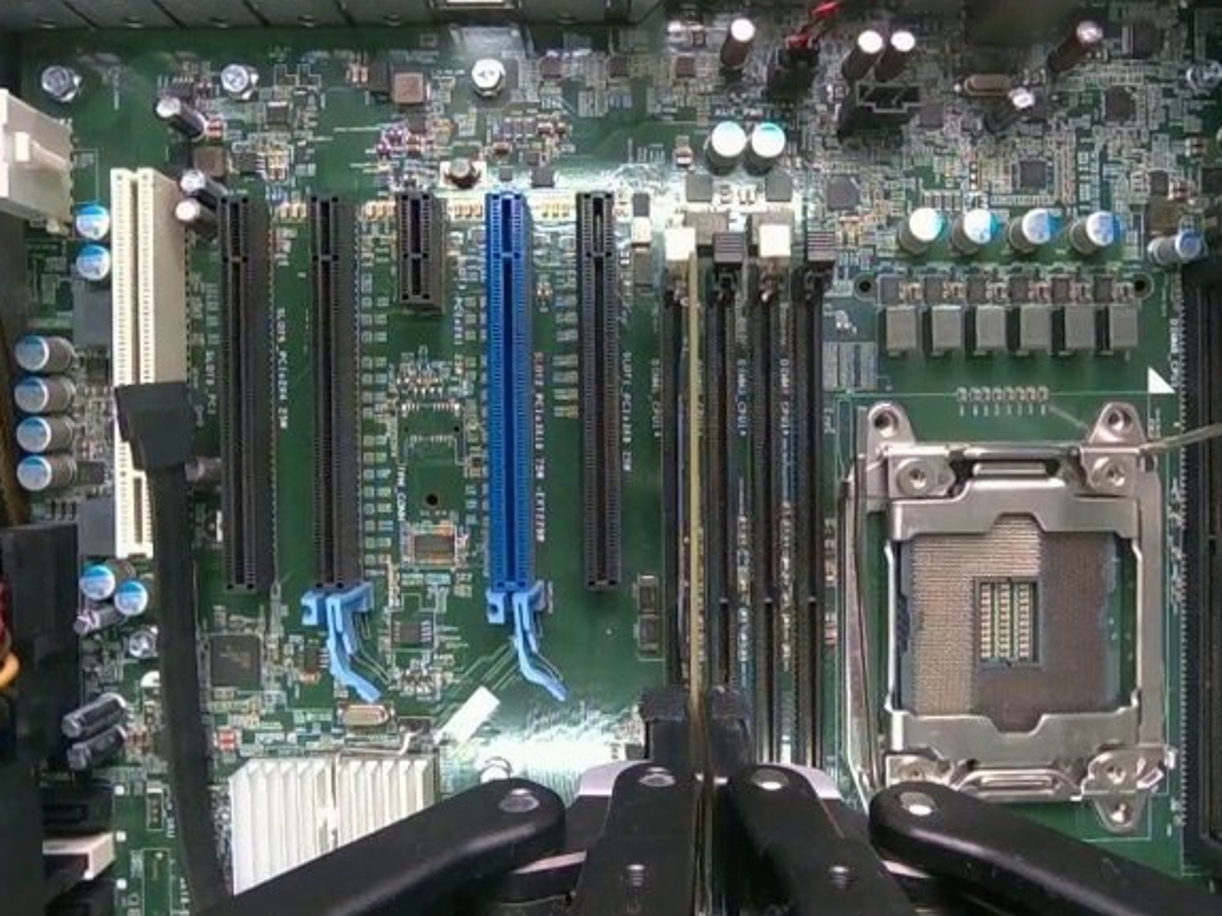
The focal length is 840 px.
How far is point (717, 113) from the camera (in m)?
0.200
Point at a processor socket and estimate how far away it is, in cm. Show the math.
Location: (1004, 621)
Opposite edges: (846, 619), (1163, 614)
Size in the image = sqrt((1163 - 846)^2 + (619 - 614)^2) = 317 px
Actual size: about 7.7 cm
Depth = focal length * actual size / size in the image = 840 * 7.7 / 317 = 20.4 cm
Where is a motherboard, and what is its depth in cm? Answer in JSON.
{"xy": [449, 398], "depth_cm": 20.0}
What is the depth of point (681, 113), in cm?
20.0
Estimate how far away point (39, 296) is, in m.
0.198
